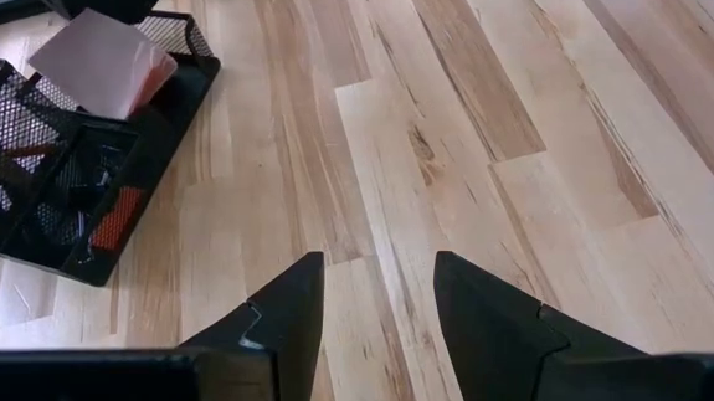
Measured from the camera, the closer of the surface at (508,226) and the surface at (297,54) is the surface at (508,226).
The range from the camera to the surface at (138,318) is 26 cm.
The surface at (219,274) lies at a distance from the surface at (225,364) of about 24 cm.
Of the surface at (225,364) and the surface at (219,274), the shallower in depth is the surface at (225,364).
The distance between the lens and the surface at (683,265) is 24 cm.
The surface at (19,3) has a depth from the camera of 41 cm.
